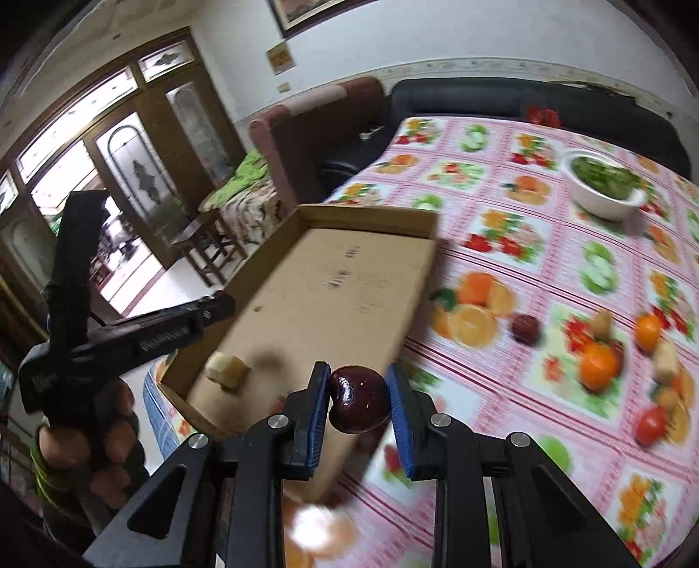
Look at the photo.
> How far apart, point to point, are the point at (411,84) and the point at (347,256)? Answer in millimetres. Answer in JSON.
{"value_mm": 1585}
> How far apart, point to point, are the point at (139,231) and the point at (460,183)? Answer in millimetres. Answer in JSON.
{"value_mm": 3049}
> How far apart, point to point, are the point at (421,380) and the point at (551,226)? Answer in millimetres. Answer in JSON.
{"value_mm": 255}
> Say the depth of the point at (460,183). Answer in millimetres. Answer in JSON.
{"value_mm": 369}
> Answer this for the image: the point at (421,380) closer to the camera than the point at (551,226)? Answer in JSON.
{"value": true}
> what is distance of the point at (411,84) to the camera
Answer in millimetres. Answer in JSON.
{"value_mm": 1214}
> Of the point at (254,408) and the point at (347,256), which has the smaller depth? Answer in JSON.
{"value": "point at (254,408)"}
